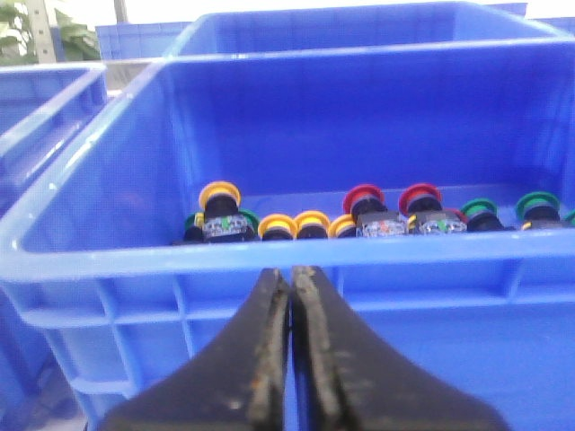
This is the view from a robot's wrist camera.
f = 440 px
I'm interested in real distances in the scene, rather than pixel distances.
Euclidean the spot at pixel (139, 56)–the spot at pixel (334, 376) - 1537mm.
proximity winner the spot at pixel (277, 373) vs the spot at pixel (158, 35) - The spot at pixel (277, 373).
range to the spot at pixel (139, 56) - 1442mm.
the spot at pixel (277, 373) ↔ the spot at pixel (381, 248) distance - 97mm.
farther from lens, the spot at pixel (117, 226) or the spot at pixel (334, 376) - The spot at pixel (117, 226).
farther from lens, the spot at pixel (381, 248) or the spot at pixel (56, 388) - The spot at pixel (56, 388).
